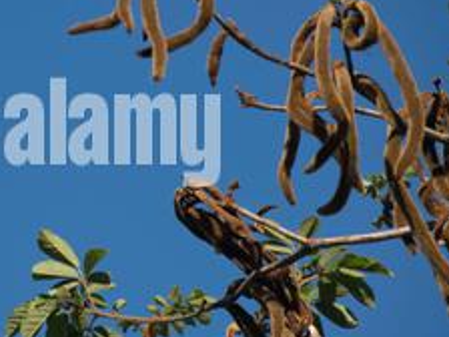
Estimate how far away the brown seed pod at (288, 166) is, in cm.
619.1
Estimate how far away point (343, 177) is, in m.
5.738
